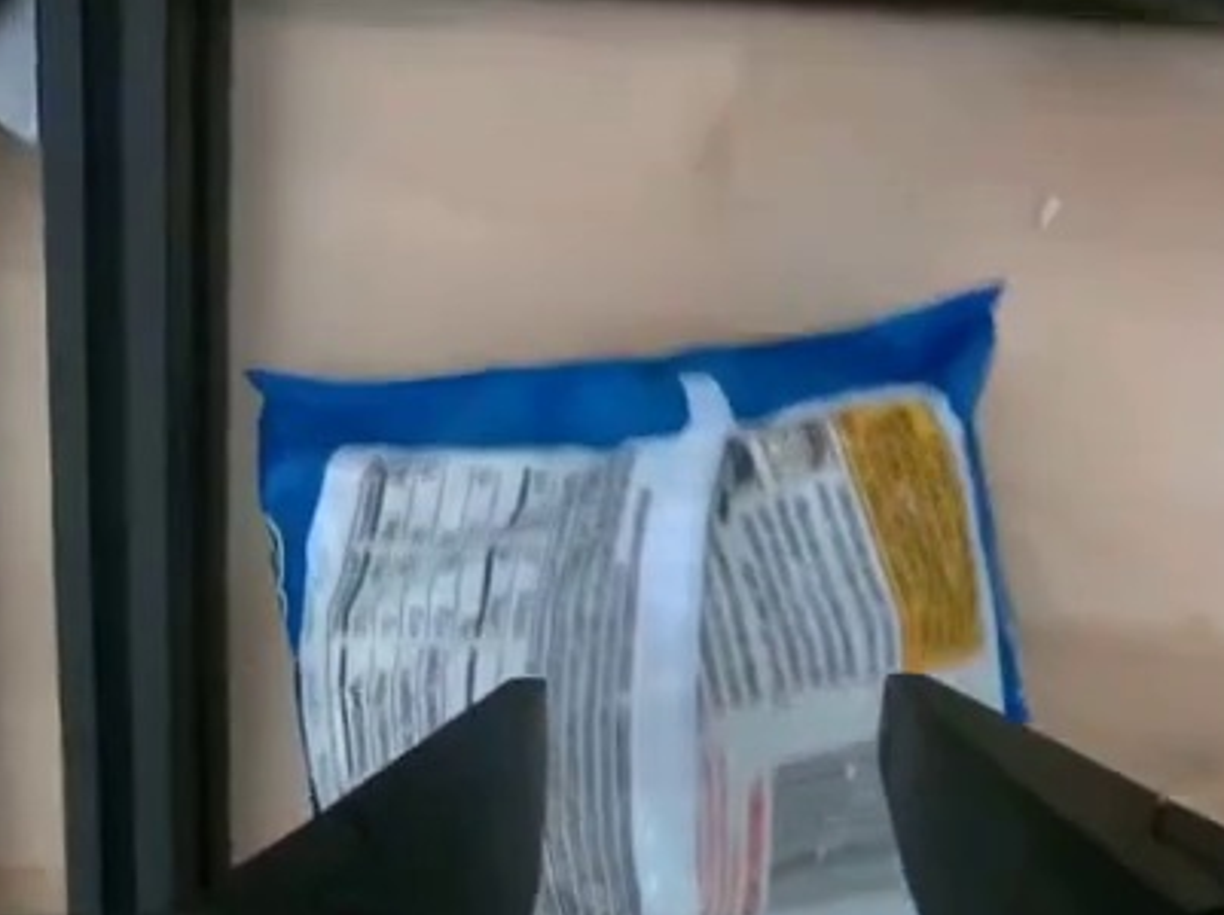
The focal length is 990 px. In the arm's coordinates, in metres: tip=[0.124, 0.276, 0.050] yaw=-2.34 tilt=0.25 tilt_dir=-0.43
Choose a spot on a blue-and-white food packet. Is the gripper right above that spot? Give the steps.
Blue-and-white food packet: pixel (663, 632)
Going straight down, the gripper lands at: (729, 681)
Gap right in the picture ~ -0.008 m
Gap up in the picture ~ 0.006 m
Picture right, in the arm's axes = (cos(yaw), sin(yaw)) = (cos(-2.34), sin(-2.34)) = (-0.696, -0.718)
Picture up, in the arm's axes = (-sin(yaw), cos(yaw)) = (0.718, -0.696)
Move = gap right * picture right + gap up * picture up = -0.008 * (-0.696, -0.718) + 0.006 * (0.718, -0.696) = (0.010, 0.002) m
New position = tip + move = (0.124, 0.276) + (0.010, 0.002) = (0.134, 0.278) m
Distance to move = sqrt(0.010**2 + 0.002**2) = 0.010 m
Lined up (within 0.02 m)? 0.010 < 0.02, so yes
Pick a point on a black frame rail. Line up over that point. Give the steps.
Black frame rail: pixel (129, 449)
Going straight down, the gripper lands at: (729, 681)
Gap right in the picture ~ -0.094 m
Gap up in the picture ~ 0.030 m
Picture right, in the arm's axes = (cos(yaw), sin(yaw)) = (cos(-2.34), sin(-2.34)) = (-0.696, -0.718)
Picture up, in the arm's axes = (-sin(yaw), cos(yaw)) = (0.718, -0.696)
Move = gap right * picture right + gap up * picture up = -0.094 * (-0.696, -0.718) + 0.030 * (0.718, -0.696) = (0.087, 0.047) m
New position = tip + move = (0.124, 0.276) + (0.087, 0.047) = (0.211, 0.323) m
Distance to move = sqrt(0.087**2 + 0.047**2) = 0.099 m
Lined up before moving (within 0.02 m)? 0.099 >= 0.02, so no
